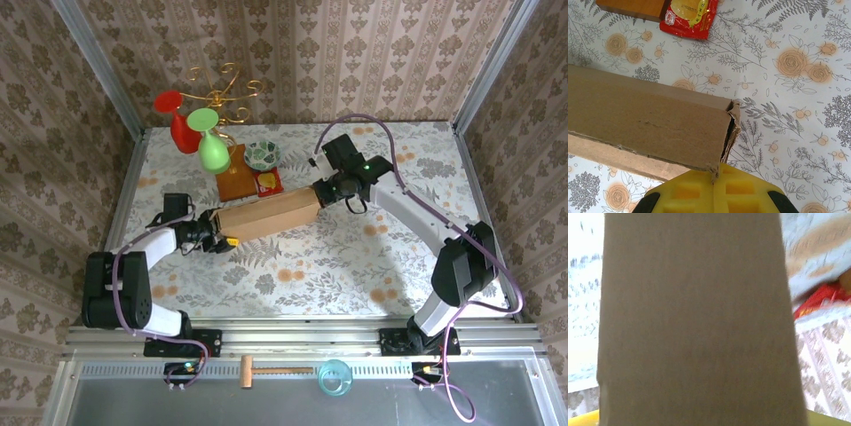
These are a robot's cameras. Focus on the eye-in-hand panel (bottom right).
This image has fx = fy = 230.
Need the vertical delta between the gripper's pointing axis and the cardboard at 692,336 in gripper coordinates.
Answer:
Relative to where the jaws point in the wrist view, the cardboard at 692,336 is 46 mm up.
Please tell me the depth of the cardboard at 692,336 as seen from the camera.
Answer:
The estimated depth of the cardboard at 692,336 from the camera is 57 mm.
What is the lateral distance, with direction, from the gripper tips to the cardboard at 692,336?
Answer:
The sideways correction needed to align the end effector with the cardboard at 692,336 is 2 mm left.
